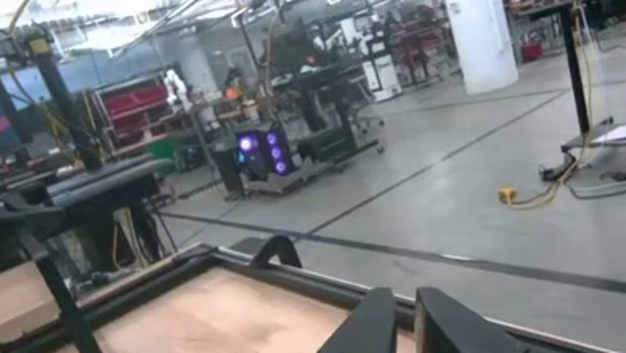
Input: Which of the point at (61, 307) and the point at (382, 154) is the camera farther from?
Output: The point at (382, 154).
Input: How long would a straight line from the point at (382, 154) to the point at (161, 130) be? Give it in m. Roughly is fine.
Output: 2.1 m.
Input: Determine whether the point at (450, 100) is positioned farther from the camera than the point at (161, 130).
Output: Yes.
